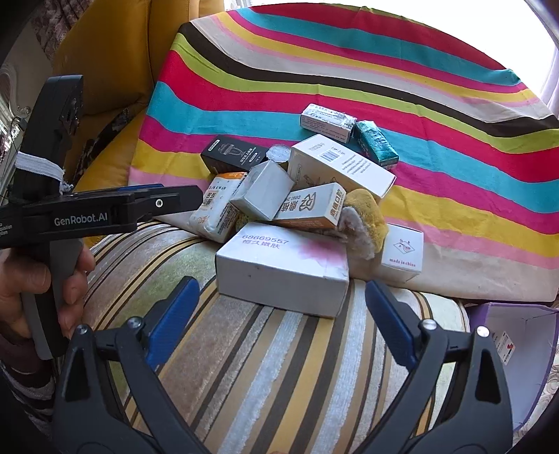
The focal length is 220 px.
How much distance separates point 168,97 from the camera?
294mm

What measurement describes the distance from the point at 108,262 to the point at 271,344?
181mm

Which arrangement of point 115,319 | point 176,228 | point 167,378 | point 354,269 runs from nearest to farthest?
point 167,378 < point 115,319 < point 354,269 < point 176,228

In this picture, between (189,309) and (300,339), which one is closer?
(189,309)

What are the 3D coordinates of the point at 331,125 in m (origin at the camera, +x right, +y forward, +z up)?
(0.064, 0.259, 0.120)

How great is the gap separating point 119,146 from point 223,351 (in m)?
0.415

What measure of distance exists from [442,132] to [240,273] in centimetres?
37.7

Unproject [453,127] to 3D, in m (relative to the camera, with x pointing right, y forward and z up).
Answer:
(0.315, 0.278, 0.166)

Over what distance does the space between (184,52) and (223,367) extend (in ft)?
1.521

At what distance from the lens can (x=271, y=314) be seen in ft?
0.441

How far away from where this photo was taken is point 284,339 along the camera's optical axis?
0.383 feet

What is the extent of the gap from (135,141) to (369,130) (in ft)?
1.297

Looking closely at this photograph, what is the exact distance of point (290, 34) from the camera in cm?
41.2

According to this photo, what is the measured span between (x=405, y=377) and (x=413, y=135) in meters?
0.317

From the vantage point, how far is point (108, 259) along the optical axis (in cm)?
16.6

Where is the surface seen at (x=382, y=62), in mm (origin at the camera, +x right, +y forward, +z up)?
(247, 390, 386)

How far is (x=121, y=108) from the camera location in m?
0.366

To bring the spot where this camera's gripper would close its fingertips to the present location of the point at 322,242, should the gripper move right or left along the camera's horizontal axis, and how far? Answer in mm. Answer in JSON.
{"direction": "right", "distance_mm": 30}

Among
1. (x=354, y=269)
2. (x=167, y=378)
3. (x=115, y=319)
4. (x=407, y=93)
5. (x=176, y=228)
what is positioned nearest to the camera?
(x=167, y=378)

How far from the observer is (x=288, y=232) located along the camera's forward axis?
0.573ft

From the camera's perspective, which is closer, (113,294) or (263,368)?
(263,368)

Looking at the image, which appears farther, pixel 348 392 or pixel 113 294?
pixel 113 294

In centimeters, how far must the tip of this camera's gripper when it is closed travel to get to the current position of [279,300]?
2.0

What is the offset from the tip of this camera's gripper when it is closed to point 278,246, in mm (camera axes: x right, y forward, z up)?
(-4, 22, 16)

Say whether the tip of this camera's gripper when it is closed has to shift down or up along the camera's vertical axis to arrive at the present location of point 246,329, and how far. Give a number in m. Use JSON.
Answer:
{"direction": "down", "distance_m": 0.034}

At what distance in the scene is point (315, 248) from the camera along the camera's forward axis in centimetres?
15.3

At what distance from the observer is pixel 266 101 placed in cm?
33.8
